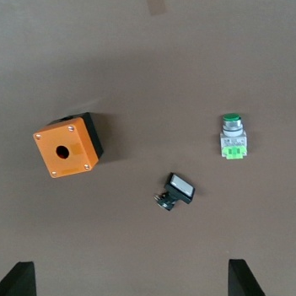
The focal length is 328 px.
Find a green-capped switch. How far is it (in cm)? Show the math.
Pixel: (232, 138)
Opposite edges: (233, 113), (233, 159)
Apparent size = 159 − 113 = 46 px
Physical size ≈ 6.8 cm
Depth = focal length × physical size ÷ apparent size = 328 × 6.8 ÷ 46 = 48.5 cm
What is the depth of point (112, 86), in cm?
50.8
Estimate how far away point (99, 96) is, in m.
0.518
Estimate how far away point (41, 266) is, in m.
0.686
